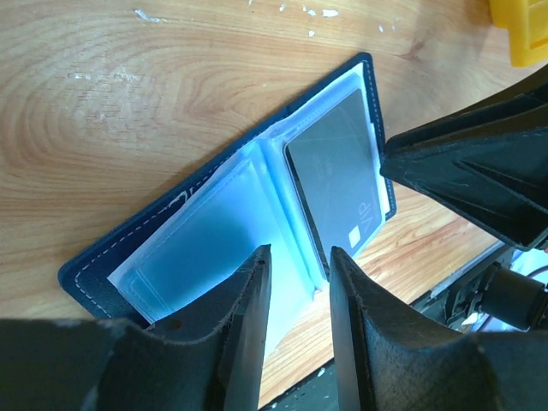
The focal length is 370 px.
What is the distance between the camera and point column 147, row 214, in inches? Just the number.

5.0

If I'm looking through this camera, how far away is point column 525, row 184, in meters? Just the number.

0.160

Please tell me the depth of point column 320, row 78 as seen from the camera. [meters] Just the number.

0.163

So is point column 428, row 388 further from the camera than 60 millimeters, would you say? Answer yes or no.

no

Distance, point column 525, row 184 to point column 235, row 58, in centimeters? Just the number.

13.8

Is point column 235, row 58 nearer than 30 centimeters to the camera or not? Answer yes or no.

yes

